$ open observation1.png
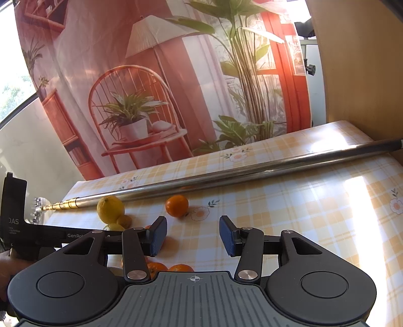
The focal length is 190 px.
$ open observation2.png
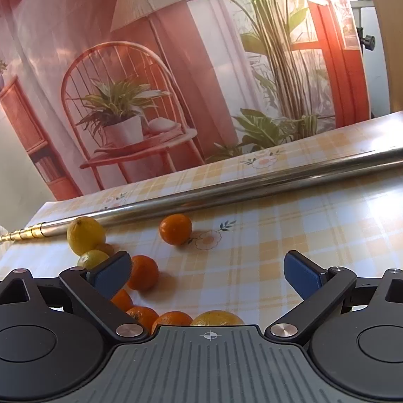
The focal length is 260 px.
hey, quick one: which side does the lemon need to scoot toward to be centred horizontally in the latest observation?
right
